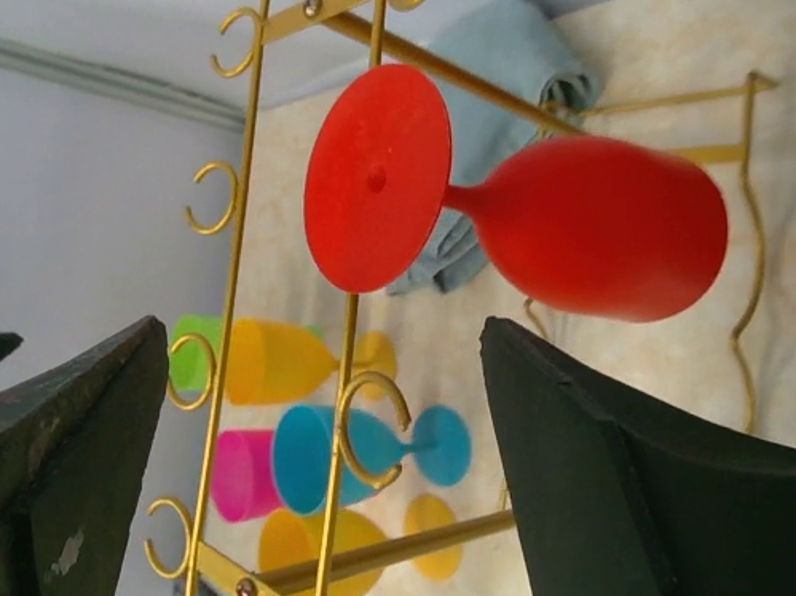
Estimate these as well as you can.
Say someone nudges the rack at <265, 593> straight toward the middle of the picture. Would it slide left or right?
right
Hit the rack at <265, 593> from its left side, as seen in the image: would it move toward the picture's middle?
yes
